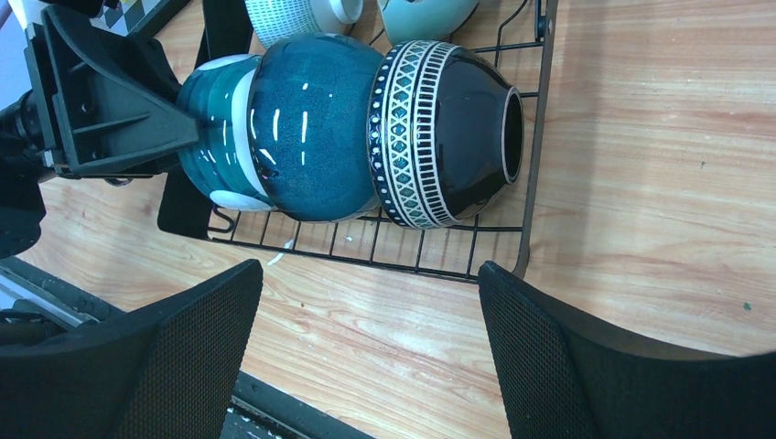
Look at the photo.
finger-to-dish rack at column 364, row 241 gap ... 170 mm
the black patterned bowl at column 446, row 105 along-axis offset from fingertips ... 81 mm
fingertips to the dark blue glazed bowl at column 311, row 91 along approach axis ... 96 mm
end effector lateral offset to the dark blue glazed bowl at column 311, row 91 ... 31 mm left
the black patterned bowl at column 446, row 105 L/R of the fingertips ... Right
